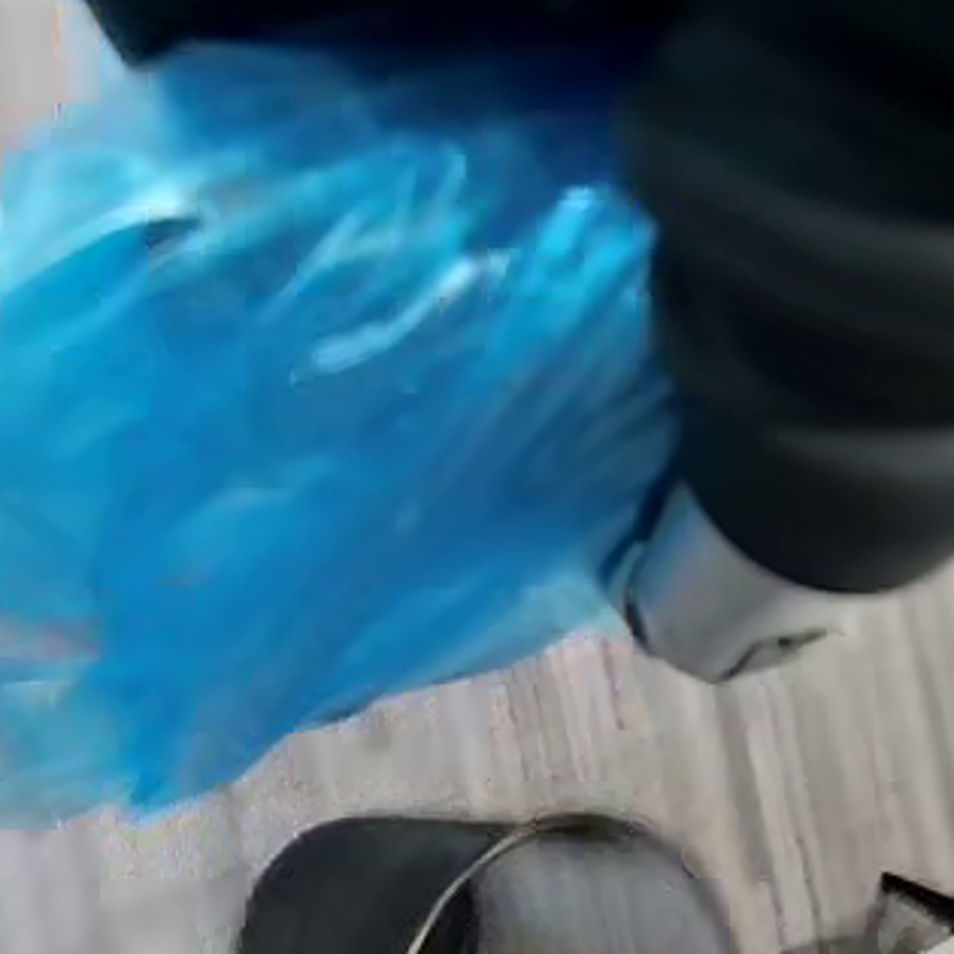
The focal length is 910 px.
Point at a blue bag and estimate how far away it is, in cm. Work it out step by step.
Pixel: (283, 431)
Edges: (122, 81), (383, 695)
Size in the image = √((383 − 122)² + (695 − 81)²) = 667 px
Actual size ≈ 7.3 cm
Distance from the camera = focal length × actual size ÷ size in the image = 910 × 7.3 ÷ 667 = 10.0 cm
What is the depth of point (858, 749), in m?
1.011
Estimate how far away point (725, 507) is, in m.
0.079
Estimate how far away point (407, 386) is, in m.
0.088
